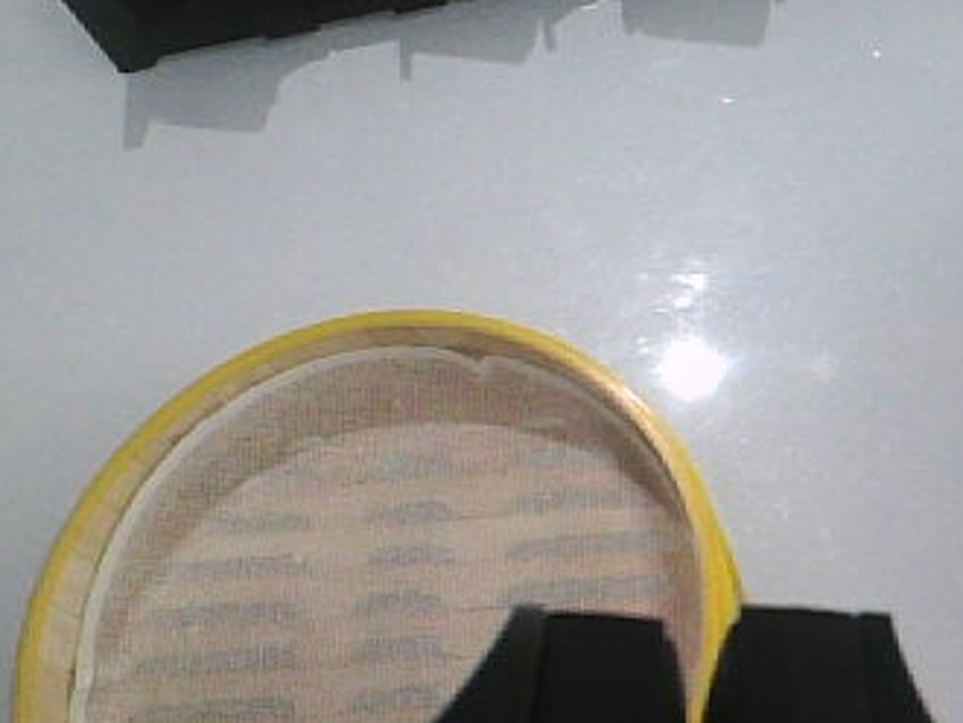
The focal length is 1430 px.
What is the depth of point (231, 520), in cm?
49.1
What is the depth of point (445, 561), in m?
0.47
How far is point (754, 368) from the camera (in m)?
0.52
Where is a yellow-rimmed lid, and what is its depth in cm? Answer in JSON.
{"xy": [296, 561], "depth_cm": 48.2}
